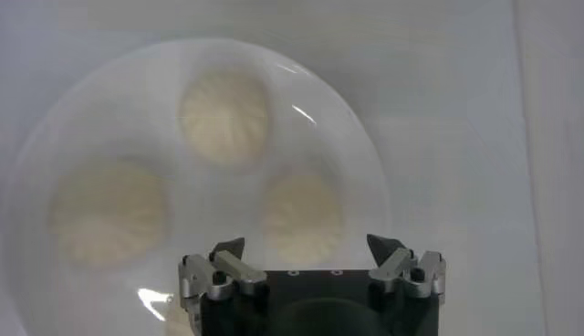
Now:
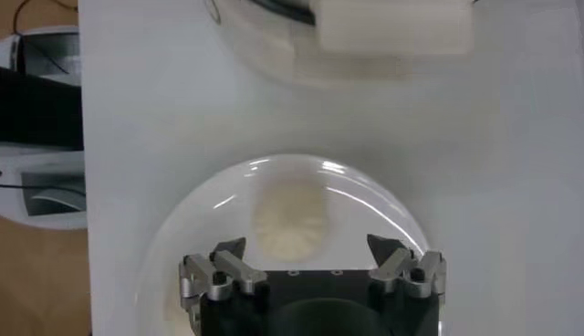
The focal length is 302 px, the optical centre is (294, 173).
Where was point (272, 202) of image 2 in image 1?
[203, 96]
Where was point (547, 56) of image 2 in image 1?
out of view
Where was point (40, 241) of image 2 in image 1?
out of view
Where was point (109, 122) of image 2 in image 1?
out of view
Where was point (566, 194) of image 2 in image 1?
[495, 120]
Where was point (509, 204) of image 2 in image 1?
[448, 125]
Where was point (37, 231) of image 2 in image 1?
out of view
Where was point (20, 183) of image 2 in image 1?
out of view
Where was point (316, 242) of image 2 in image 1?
[253, 149]
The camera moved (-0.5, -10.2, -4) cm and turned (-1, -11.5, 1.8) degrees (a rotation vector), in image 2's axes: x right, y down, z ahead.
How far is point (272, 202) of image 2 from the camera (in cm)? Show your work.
Same point in image 1: (203, 96)
Lens distortion: small
With the camera's turn undone = (203, 96) rotated by (1, 11.5, -1.8) degrees = (264, 95)
Shift in y = 95 - 202 = -107 px
Pixels from centre = 95 - 173 = -78 px
Depth = (focal length * move down - pixels from centre * move ahead) / shift = (302 * (-10.2) - (-78) * (-4)) / (-107) = (-3080.4 - 312) / (-107) = -3392.4 / (-107) = 31.7 cm
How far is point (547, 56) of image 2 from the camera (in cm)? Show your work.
Same point in image 1: out of view, so can't triangulate
Depth: about 35.0 cm
